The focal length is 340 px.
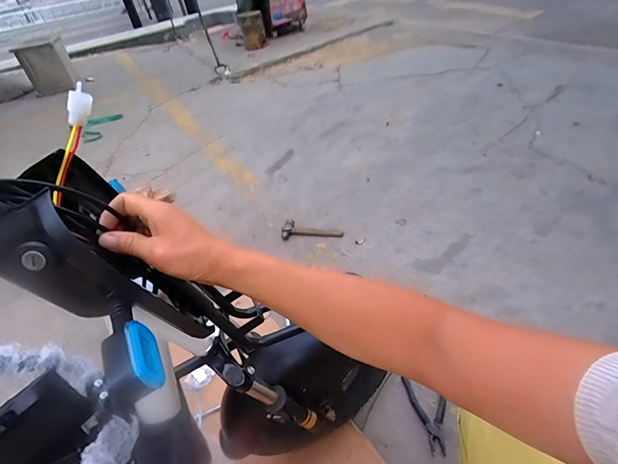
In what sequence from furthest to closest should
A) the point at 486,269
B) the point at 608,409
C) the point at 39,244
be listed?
the point at 486,269 → the point at 39,244 → the point at 608,409

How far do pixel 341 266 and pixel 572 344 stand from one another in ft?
3.247

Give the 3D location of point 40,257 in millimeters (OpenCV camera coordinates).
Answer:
(-204, 19, 259)

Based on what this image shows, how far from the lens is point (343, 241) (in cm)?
130.2

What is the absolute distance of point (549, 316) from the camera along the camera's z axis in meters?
0.980

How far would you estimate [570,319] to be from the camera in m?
0.969

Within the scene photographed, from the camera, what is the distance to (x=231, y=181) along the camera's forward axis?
1.739m

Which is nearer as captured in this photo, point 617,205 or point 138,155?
point 617,205

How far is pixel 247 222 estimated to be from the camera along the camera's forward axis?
1.483 m

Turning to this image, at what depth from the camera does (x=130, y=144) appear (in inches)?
86.67

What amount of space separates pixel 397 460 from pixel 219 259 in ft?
2.369

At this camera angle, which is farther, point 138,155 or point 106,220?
point 138,155

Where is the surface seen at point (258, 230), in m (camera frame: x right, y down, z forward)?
(-0.209, -0.006, 1.430)

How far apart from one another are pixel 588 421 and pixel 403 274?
93.5 cm

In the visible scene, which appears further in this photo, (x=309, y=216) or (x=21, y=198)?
(x=309, y=216)

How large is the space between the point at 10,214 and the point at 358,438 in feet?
2.639

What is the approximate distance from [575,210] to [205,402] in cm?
145.4

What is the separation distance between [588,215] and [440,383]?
1372 mm

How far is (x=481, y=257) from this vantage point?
46.72 inches

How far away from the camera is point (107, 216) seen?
0.327 meters

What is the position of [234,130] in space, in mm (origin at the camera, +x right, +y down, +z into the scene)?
(-471, -635, 2148)

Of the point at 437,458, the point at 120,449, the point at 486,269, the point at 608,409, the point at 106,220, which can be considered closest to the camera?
the point at 608,409

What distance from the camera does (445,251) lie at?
1.215m
